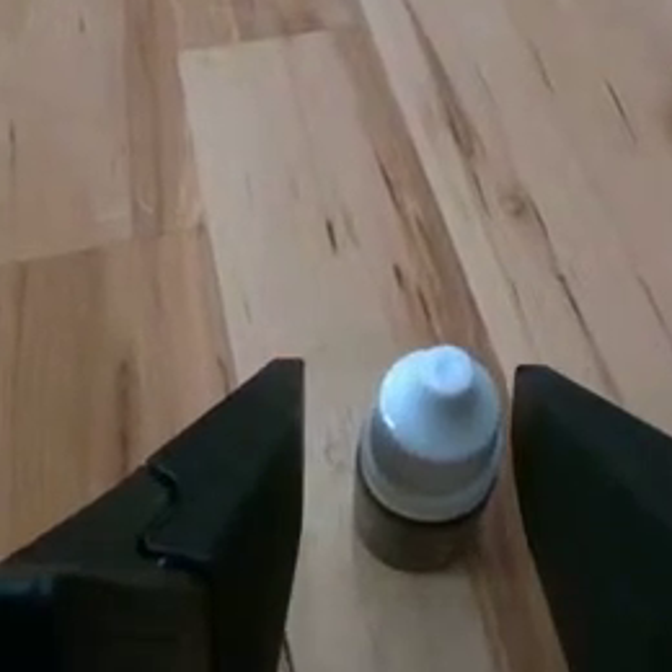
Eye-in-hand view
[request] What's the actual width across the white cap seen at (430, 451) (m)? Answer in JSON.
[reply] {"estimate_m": 0.015}
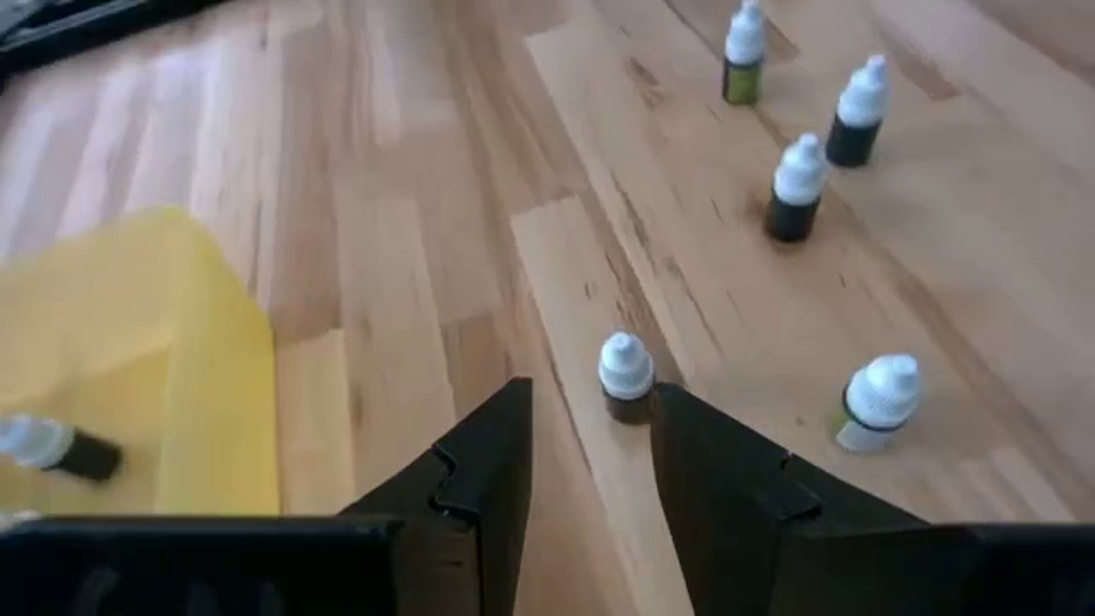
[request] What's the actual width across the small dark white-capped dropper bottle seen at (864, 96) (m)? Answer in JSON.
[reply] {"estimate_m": 0.019}
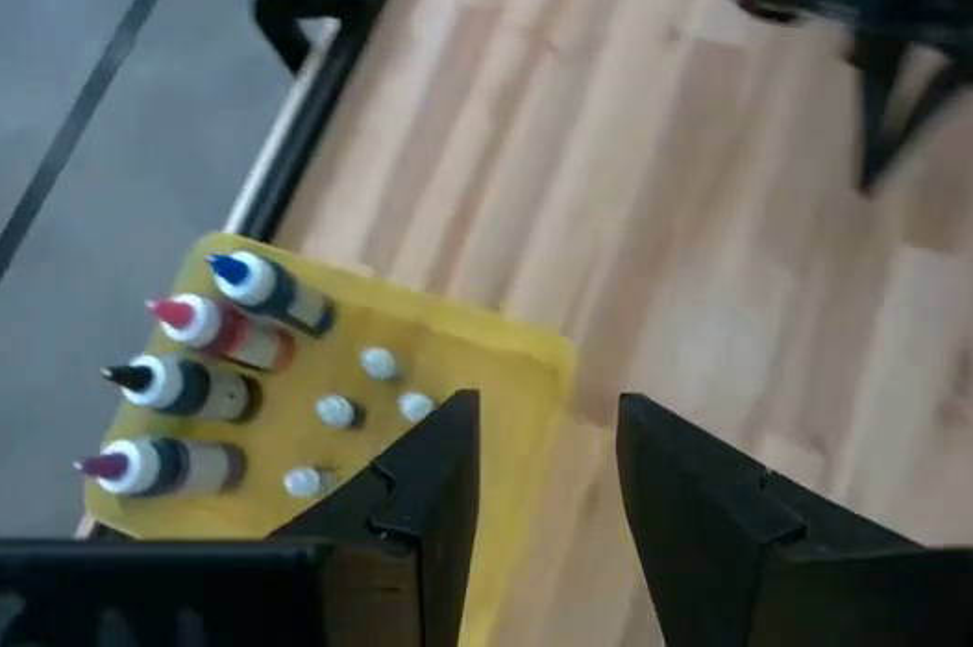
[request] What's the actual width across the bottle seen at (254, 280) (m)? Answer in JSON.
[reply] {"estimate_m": 0.031}
